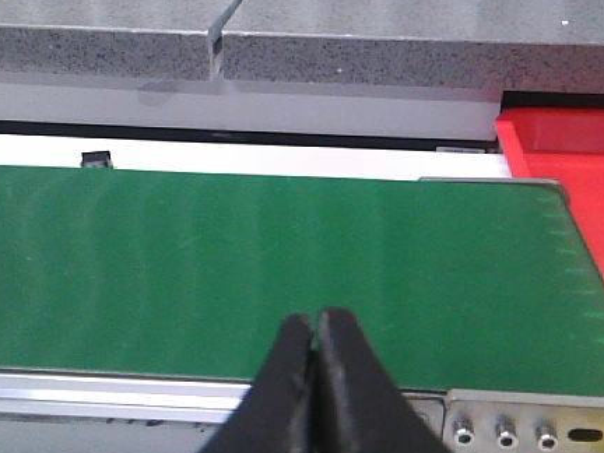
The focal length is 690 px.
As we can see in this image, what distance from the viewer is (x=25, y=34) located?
0.514 meters

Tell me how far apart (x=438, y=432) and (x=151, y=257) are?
14.5 cm

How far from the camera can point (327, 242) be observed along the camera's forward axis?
0.322 m

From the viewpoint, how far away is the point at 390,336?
0.269 metres

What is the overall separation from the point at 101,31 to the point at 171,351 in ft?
1.070

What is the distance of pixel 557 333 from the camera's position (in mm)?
270

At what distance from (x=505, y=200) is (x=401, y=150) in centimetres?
21.5

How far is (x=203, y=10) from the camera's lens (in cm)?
55.1

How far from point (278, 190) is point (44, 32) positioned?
0.266 metres

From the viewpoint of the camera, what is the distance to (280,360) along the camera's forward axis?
0.096m

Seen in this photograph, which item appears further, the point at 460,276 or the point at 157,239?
the point at 157,239

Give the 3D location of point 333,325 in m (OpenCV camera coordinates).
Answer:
(0.005, 0.015, 0.108)

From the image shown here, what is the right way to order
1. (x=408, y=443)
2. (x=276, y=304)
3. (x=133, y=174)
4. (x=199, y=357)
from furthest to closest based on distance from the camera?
(x=133, y=174)
(x=276, y=304)
(x=199, y=357)
(x=408, y=443)

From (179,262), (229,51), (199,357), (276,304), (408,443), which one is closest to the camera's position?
(408,443)

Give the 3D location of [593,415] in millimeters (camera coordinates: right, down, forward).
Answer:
(99, 64, 239)

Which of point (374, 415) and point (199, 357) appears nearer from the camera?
point (374, 415)

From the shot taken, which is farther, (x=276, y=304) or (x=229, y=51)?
(x=229, y=51)

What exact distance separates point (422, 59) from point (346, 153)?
96 mm

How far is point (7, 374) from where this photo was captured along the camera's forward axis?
257 millimetres

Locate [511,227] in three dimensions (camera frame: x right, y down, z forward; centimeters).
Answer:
(10.1, 0.0, 33.2)

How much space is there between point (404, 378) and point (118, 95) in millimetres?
388

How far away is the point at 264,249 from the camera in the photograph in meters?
0.318

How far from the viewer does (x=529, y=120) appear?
529 millimetres
